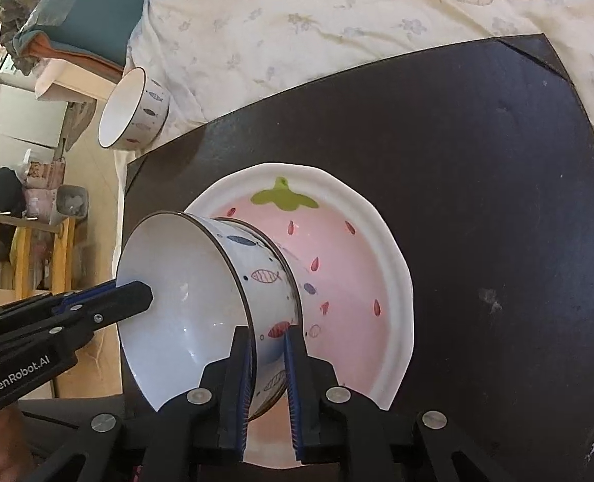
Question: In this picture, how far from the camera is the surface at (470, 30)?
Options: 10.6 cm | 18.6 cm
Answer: 18.6 cm

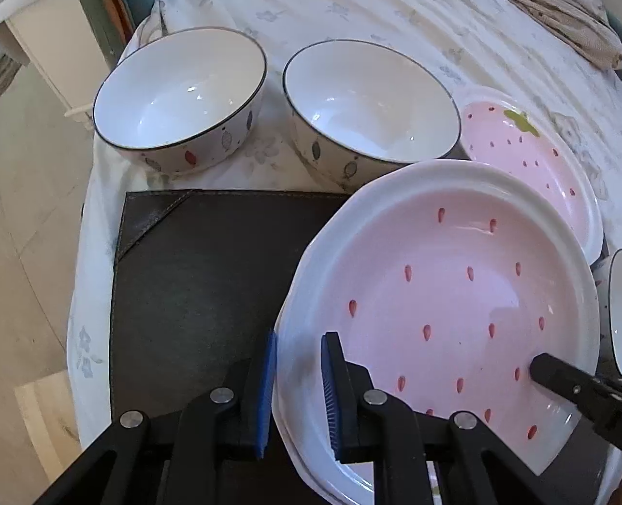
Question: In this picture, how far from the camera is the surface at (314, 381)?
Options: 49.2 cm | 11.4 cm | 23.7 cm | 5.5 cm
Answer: 11.4 cm

